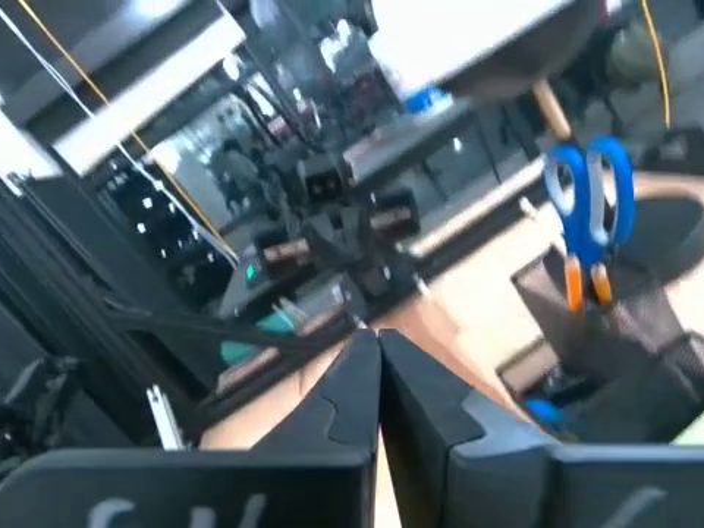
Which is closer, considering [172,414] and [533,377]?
[533,377]

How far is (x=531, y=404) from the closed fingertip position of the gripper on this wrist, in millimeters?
271

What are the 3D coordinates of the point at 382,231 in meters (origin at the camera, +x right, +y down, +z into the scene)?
(0.035, -0.039, 0.568)

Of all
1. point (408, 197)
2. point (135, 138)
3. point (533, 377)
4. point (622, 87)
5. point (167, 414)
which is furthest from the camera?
point (622, 87)

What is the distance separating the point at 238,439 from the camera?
26.17 inches

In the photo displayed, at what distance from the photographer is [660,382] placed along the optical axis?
30.6cm

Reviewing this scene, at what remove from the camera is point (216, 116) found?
9.735 feet

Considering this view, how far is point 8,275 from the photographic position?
2.193m

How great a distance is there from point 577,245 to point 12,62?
333.1 centimetres

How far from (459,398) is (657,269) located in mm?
427

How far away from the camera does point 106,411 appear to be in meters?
2.053

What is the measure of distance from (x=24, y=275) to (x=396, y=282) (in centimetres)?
218.6

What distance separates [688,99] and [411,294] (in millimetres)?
3272

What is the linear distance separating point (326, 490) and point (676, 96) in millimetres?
3989

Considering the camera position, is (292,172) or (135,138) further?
(135,138)

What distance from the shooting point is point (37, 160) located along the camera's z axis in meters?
2.730

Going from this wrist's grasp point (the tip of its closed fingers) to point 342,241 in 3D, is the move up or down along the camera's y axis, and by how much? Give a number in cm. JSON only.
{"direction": "up", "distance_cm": 4.4}

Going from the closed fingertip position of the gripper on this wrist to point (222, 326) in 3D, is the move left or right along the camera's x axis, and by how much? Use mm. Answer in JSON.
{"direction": "left", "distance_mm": 203}

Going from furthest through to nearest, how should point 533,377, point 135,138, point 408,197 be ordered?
point 135,138 > point 408,197 > point 533,377

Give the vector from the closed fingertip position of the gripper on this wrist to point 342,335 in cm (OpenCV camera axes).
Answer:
(-2.2, 8.9, 61.5)

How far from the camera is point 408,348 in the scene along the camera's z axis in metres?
0.094

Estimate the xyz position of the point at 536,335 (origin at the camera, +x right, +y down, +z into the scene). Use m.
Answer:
(0.180, 0.070, 0.475)

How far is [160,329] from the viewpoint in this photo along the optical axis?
69.1 centimetres

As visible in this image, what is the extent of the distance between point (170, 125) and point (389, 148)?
229.6 cm

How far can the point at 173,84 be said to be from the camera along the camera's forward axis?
287.3cm

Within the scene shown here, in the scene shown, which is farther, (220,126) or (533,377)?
(220,126)

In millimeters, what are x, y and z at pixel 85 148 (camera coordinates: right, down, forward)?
(-1638, -708, 2876)
